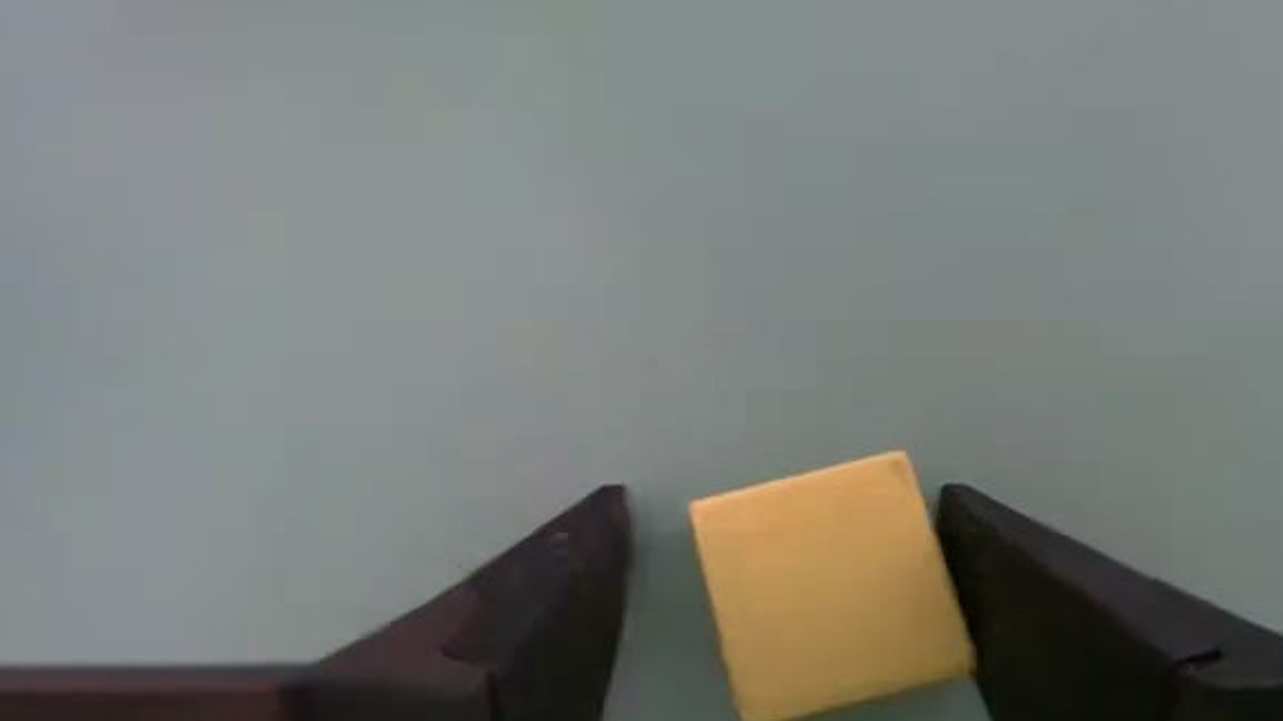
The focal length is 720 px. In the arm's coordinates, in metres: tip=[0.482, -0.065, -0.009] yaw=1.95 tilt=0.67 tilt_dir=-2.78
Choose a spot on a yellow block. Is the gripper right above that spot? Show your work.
Yellow block: pixel (826, 586)
Spot straight below the gripper: (782, 531)
Offset right in the image ≈ 0.003 m
Offset up in the image ≈ -0.010 m
Image right, in the arm's axes = (cos(yaw), sin(yaw)) = (cos(1.95), sin(1.95)) = (-0.370, 0.929)
Image up, in the arm's axes = (-sin(yaw), cos(yaw)) = (-0.929, -0.370)
Move = offset right × image right + offset up × image up = 0.003 × (-0.370, 0.929) + (-0.010) × (-0.929, -0.370) = (0.008, 0.006) m
Target = tip + move = (0.482, -0.065) + (0.008, 0.006) = (0.490, -0.059) m
Distance to move = √(0.008² + 0.006²) = 0.010 m
Lined up (within 0.02 m)? 0.010 < 0.02, so yes
